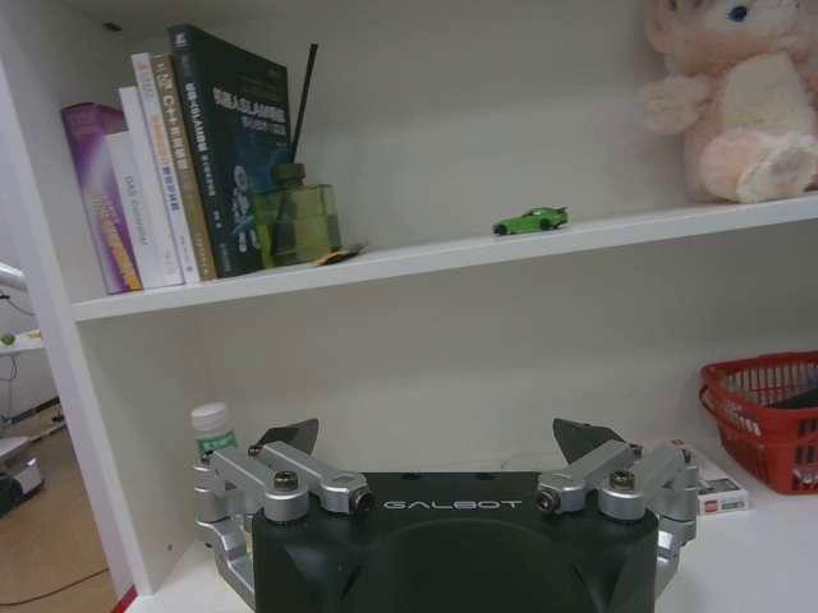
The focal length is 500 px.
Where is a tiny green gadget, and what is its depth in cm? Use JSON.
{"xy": [531, 221], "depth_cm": 54.0}
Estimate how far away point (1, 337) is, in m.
3.117
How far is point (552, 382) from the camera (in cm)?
74.2
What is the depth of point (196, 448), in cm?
70.7
